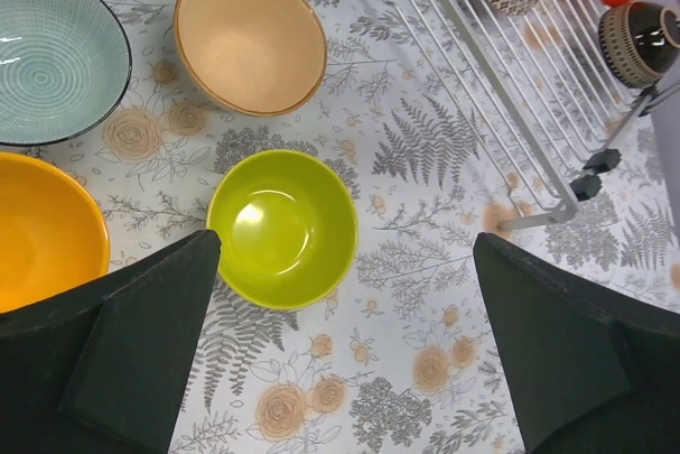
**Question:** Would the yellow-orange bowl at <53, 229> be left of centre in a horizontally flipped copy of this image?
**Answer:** no

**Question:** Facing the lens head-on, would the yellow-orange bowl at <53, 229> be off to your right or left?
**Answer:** right

